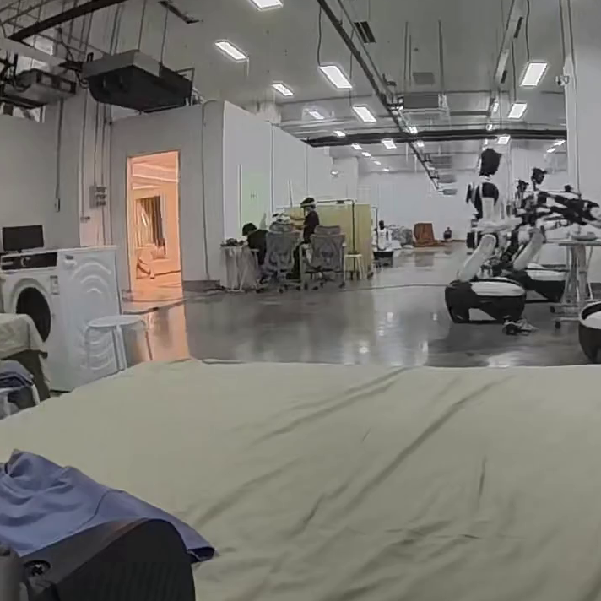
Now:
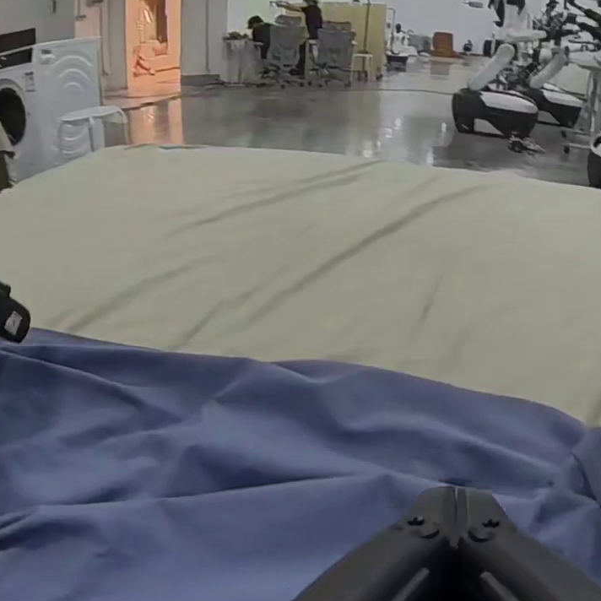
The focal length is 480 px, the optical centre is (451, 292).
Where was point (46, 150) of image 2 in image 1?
[72, 352]
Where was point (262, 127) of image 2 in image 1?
[265, 333]
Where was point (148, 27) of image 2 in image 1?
[145, 230]
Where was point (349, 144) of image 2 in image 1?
[347, 345]
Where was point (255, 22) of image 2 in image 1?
[249, 229]
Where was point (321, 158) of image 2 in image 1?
[353, 370]
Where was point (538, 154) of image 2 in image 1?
[531, 333]
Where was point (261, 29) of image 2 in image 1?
[256, 235]
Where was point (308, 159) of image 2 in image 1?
[343, 372]
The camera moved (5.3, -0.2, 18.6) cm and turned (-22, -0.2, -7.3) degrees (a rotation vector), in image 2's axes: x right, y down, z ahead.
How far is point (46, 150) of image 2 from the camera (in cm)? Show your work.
In image 1: (72, 352)
Lens distortion: too large to triangulate
Estimated depth ≈ 196.6 cm
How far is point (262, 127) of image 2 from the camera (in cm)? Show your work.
In image 1: (265, 333)
Lens distortion: too large to triangulate
Estimated depth ≈ 402.1 cm
